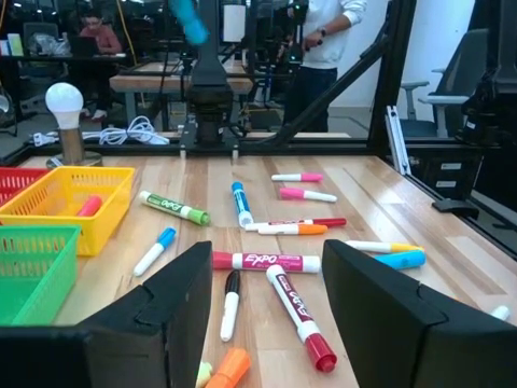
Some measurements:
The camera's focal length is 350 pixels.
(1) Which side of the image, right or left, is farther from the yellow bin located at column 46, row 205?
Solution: Right
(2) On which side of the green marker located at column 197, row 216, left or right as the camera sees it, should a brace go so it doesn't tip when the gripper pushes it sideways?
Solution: Left
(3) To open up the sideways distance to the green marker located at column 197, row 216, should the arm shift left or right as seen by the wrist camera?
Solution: Right
